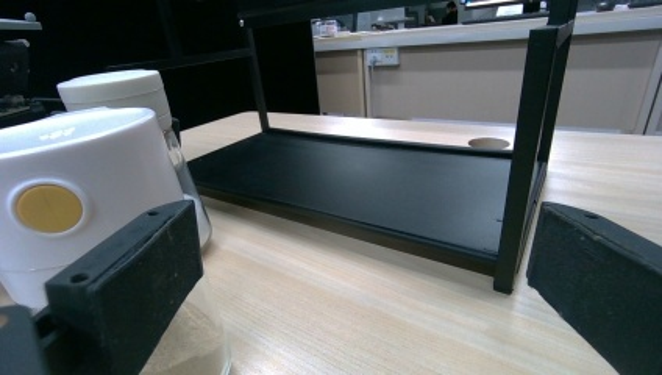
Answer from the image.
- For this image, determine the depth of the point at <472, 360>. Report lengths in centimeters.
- approx. 12.8 cm
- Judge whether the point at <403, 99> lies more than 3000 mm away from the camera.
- nope
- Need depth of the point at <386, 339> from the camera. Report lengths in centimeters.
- approx. 14.1 cm
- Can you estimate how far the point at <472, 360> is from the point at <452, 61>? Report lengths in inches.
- approx. 50.8 in
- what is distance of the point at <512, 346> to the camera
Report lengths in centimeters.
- approx. 13.2 cm
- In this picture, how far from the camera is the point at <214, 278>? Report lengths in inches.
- approx. 7.5 in
